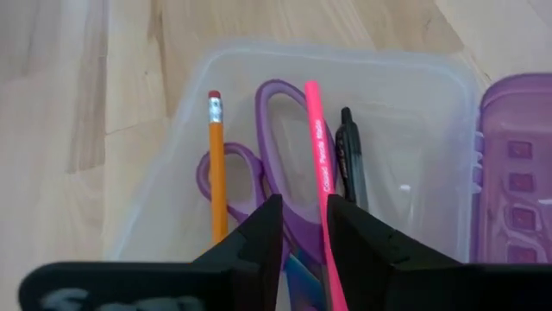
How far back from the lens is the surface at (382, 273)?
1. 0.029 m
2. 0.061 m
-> 2.
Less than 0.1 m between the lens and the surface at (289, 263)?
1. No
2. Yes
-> 1.
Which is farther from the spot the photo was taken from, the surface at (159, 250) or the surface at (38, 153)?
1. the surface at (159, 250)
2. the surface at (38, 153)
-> 2.
